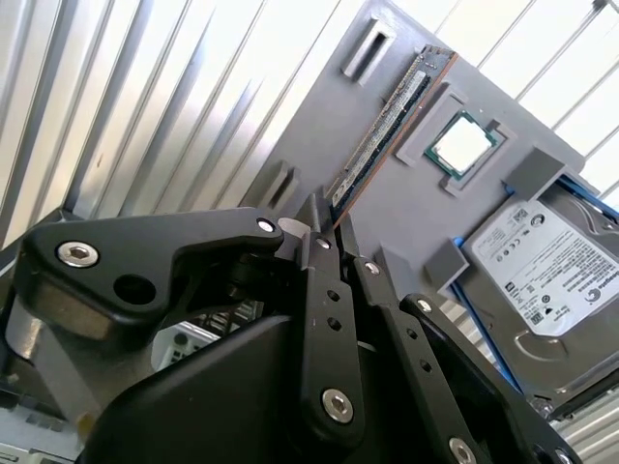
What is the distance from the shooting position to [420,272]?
0.33 meters

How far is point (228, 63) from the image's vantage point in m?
0.25

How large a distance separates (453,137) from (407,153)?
0.105 feet

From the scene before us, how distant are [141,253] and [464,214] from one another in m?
0.28

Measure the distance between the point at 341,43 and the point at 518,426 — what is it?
9.19 inches

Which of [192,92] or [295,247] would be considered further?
[192,92]

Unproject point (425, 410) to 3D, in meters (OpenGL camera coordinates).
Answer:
(0.021, -0.032, -0.068)

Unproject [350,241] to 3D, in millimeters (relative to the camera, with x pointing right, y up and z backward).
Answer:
(15, -4, -139)

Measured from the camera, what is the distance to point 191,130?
0.902 feet

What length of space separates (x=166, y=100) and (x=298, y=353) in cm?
24.4

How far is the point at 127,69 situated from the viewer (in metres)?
0.25

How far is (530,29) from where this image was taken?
0.25 meters

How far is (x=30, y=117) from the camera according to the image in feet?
0.89

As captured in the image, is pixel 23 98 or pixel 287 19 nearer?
pixel 287 19

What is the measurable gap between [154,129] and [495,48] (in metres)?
0.24

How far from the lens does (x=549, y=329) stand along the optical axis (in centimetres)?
21.9

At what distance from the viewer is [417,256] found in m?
0.33

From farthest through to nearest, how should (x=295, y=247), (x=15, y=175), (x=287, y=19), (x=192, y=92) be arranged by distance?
(x=15, y=175)
(x=192, y=92)
(x=287, y=19)
(x=295, y=247)

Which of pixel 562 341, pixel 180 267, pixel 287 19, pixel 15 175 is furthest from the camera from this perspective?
pixel 15 175

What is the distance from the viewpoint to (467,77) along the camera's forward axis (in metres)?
0.26

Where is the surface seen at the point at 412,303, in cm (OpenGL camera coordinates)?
(3.1, -2.1, -11.4)

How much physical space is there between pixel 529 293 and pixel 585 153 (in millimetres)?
129

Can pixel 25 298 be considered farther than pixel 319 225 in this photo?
No
